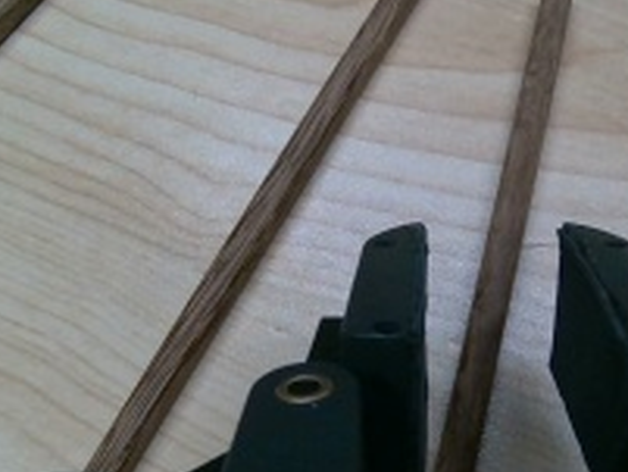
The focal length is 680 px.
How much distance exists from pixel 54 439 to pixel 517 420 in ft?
0.260

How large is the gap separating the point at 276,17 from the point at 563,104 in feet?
0.230

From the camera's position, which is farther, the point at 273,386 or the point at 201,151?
the point at 201,151

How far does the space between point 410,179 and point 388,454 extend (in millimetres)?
74

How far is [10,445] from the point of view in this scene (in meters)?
0.125

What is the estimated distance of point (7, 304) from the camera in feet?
0.454

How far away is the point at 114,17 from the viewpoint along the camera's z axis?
0.172 metres

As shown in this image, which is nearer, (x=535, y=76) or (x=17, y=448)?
(x=17, y=448)

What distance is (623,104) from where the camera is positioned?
140 millimetres

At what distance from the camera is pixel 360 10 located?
163mm

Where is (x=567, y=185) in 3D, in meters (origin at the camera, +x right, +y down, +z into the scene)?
(0.051, -0.010, 0.132)

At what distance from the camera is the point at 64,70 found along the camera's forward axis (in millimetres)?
166

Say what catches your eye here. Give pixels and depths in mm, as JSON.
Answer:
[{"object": "thin rod", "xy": [510, 198], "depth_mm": 132}]

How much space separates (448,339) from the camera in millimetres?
121

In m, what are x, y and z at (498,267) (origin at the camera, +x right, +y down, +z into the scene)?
(0.035, 0.006, 0.126)

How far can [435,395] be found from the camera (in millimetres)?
117

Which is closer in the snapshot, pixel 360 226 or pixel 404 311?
pixel 404 311

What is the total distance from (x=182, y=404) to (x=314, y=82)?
0.074m
